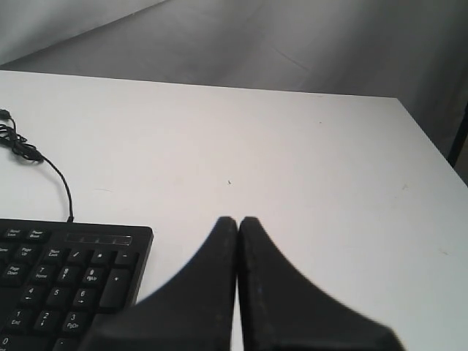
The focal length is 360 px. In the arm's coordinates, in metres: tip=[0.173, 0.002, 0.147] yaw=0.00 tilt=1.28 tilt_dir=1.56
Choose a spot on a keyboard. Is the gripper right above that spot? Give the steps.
Keyboard: at (70, 274)
Spot straight below the gripper: below the image
Offset right in the image ≈ -0.121 m
Offset up in the image ≈ 0.100 m
Image right, in the arm's axes = (cos(yaw), sin(yaw)) = (cos(0.00), sin(0.00)) = (1.000, 0.000)
Image up, in the arm's axes = (-sin(yaw), cos(yaw)) = (0.000, 1.000)
Move = offset right × image right + offset up × image up = -0.121 × (1.000, 0.000) + 0.100 × (0.000, 1.000) = (-0.121, 0.100) m
New position = tip + move = (0.173, 0.002) + (-0.121, 0.100) = (0.052, 0.102) m
Distance to move = √((-0.121)² + 0.100²) = 0.157 m
Lined up (within 0.02 m)? 0.157 ≥ 0.02, so no
